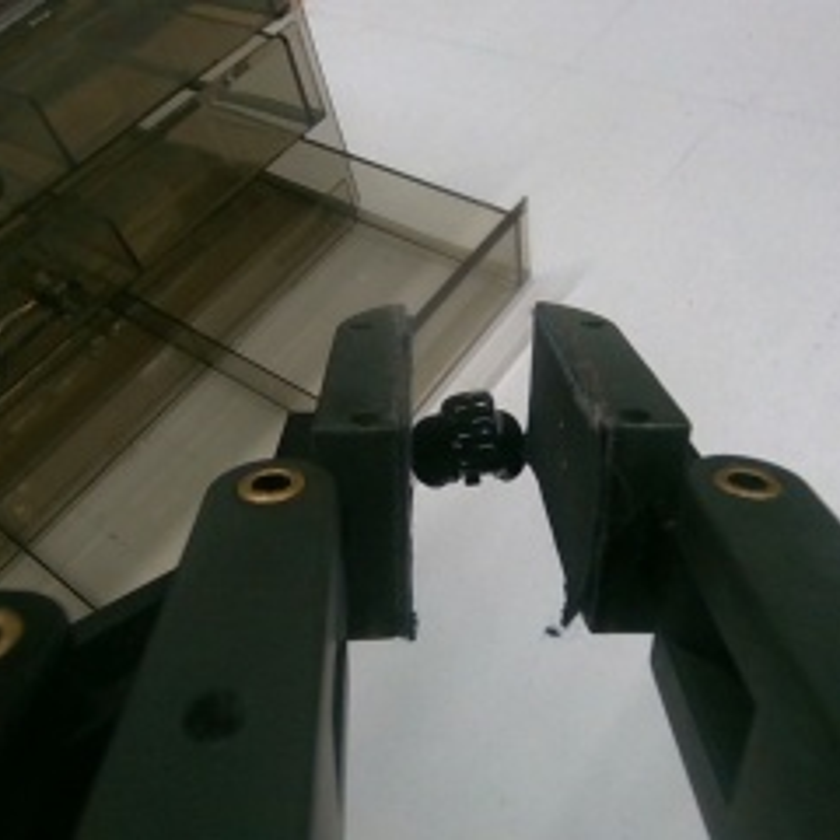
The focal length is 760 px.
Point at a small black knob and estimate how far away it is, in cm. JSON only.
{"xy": [470, 439], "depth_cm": 9.9}
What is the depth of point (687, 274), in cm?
22.6
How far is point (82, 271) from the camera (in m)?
0.19
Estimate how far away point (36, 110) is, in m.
0.17
